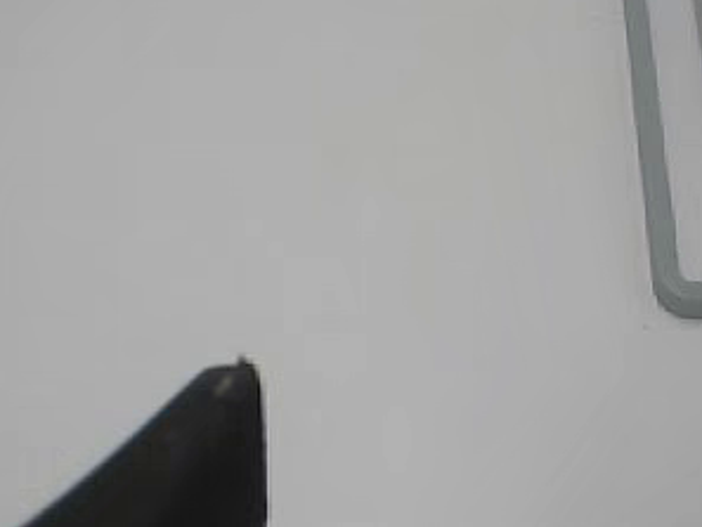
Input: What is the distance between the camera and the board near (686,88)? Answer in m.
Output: 0.434 metres
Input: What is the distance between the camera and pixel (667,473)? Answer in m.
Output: 0.351 metres
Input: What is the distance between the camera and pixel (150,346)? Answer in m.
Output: 0.390 metres
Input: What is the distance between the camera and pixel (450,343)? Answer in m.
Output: 0.383 metres
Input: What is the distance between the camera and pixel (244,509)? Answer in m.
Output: 0.116 metres
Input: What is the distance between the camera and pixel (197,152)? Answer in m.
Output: 0.436 metres
